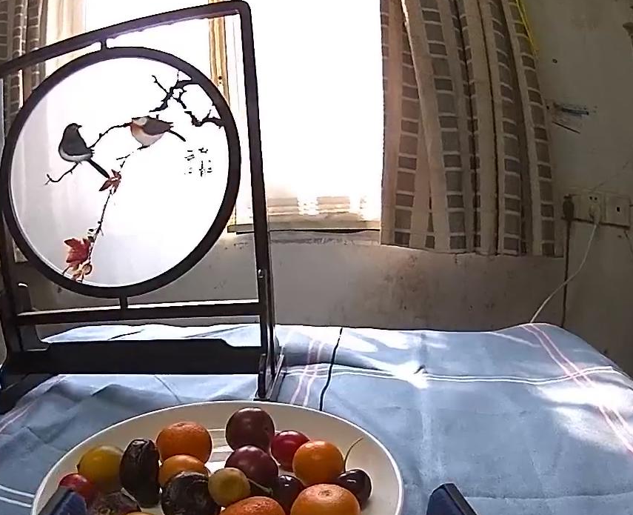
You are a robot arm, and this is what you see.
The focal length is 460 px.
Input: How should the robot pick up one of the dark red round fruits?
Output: Grip it gently to avoid bruising.
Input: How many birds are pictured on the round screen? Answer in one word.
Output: Two
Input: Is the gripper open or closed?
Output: The gripper is open.
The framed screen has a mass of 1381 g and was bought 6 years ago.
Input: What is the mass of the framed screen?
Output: 1381 g
Input: Estimate the extra distance from the camera to the point at x=572, y=38 compared with the blue striped tablecloth near x=551, y=453.
Output: About 69.3 cm further away.
